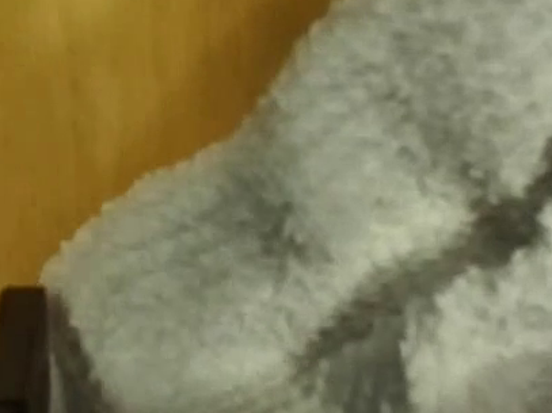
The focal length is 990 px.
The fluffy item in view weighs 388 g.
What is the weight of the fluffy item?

388 g

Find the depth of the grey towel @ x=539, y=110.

14.3 cm

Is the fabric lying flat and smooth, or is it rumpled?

Rumpled

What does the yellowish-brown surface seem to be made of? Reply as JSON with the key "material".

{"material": "wood"}

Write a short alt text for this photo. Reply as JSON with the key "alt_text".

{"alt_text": "Close-up of a fluffy pale grey cloth with a darker band, lying on a yellowish-brown surface"}

